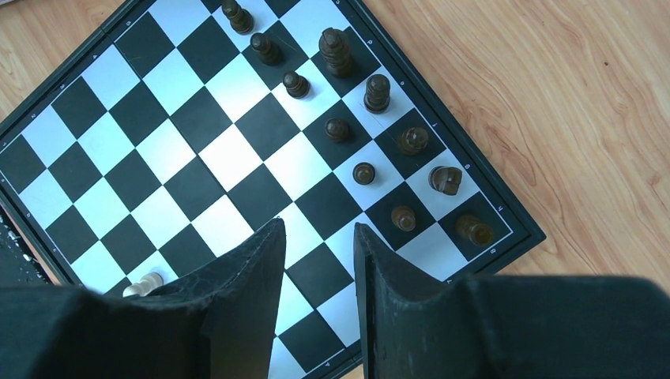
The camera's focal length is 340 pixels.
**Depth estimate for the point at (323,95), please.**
23.5 centimeters

